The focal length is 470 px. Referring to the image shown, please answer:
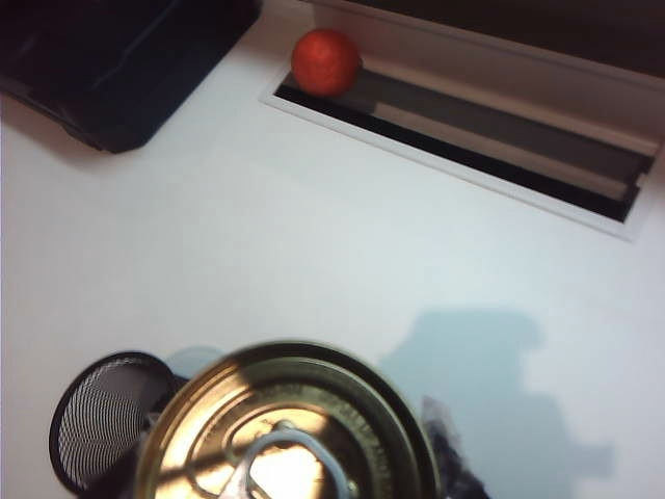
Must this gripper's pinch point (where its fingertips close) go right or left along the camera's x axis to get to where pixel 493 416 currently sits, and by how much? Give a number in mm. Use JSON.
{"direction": "right", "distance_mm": 120}

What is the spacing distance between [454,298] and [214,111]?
13.80 inches

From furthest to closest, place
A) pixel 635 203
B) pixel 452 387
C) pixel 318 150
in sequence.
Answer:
pixel 318 150 > pixel 635 203 > pixel 452 387

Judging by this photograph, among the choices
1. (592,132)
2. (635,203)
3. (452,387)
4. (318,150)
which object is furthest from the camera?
(318,150)

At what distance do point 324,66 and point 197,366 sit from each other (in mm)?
316

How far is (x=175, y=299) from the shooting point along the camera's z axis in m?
0.45

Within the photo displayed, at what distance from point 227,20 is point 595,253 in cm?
46.4

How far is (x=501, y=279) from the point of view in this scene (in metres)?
0.39

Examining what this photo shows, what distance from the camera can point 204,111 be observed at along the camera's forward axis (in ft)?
1.81

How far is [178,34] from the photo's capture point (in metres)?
0.51

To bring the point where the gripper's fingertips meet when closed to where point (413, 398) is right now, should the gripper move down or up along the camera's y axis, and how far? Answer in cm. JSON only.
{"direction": "down", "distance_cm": 7.7}

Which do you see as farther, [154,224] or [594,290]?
[154,224]

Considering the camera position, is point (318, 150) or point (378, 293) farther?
point (318, 150)

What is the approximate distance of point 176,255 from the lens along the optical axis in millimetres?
470

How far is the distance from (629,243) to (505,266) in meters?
0.10

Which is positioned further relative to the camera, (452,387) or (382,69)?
(382,69)

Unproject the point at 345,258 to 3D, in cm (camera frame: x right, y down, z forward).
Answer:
(0.6, 0.9, 42.6)

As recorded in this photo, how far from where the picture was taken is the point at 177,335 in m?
0.43

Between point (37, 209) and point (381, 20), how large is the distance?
17.13 inches

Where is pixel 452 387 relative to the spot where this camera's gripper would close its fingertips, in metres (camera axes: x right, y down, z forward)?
(0.095, 0.068, 0.261)

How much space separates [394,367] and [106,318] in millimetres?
280

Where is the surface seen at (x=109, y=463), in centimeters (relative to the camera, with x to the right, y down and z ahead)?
(-15.4, 14.5, 31.9)

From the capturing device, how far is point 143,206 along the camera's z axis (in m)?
0.51

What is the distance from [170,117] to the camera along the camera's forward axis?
56.0 centimetres

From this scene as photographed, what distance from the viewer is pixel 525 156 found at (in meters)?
0.43

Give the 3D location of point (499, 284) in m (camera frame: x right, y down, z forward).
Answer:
(0.130, 0.029, 0.383)

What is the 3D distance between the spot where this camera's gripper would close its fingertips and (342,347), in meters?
0.30
